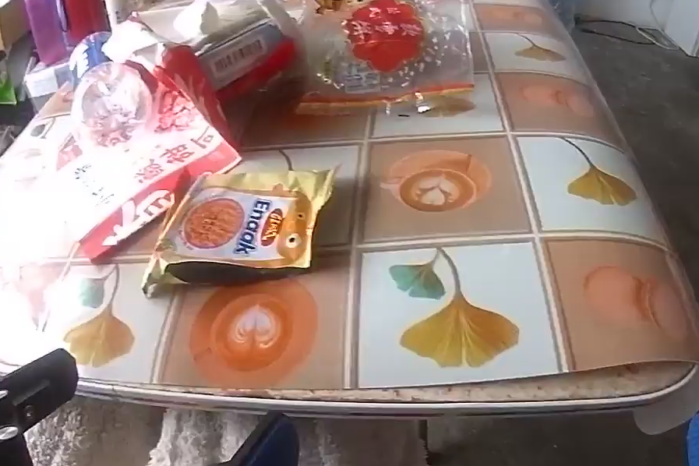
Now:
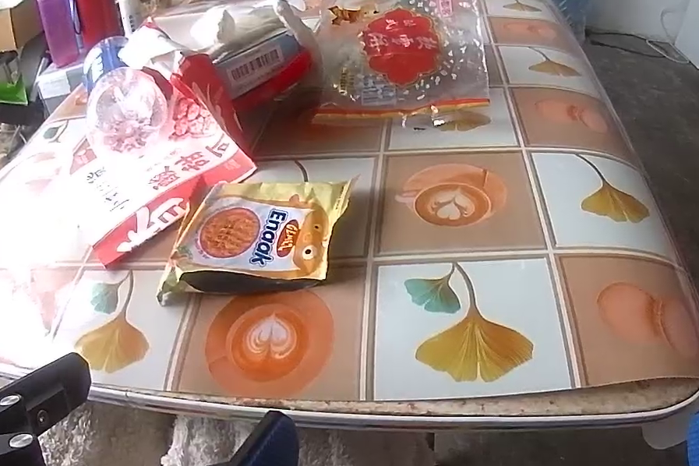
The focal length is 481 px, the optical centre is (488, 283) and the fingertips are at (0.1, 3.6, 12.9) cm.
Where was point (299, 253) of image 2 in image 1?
[283, 242]
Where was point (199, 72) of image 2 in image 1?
[182, 64]
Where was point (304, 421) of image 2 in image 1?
[290, 410]
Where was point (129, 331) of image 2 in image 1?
[115, 325]
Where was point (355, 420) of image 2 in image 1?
[341, 408]
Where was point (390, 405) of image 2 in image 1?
[375, 392]
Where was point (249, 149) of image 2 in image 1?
[234, 140]
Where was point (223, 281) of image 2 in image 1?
[207, 272]
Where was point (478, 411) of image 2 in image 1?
[464, 396]
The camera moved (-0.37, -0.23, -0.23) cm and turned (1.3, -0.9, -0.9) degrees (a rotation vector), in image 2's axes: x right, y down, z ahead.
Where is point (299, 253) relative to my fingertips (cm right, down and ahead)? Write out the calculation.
In image 1: (283, 242)
Lens distortion: too large to triangulate
Depth ≈ 24.5 cm
Right of the camera ≈ -10.2 cm
Down from the camera ≈ -1.6 cm
Offset = (right, down, depth) − fingertips = (-10.2, -1.6, 24.5) − (0.1, 3.6, 12.9) = (-10.3, -5.2, 11.6) cm
If I closed now, would that point be between the fingertips? no
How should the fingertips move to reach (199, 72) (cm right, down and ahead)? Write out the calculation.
In image 1: (182, 64)
Lens distortion: too large to triangulate
Depth ≈ 23.2 cm
Right of the camera ≈ -17.5 cm
Down from the camera ≈ -12.7 cm
Offset = (right, down, depth) − fingertips = (-17.5, -12.7, 23.2) − (0.1, 3.6, 12.9) = (-17.6, -16.3, 10.3) cm
If I closed now, would that point be between the fingertips? no
